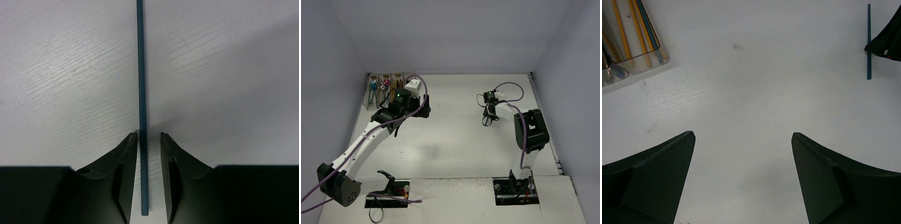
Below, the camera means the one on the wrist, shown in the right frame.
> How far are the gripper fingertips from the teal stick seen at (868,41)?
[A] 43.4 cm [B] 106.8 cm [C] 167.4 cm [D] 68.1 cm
[A] 43.4 cm
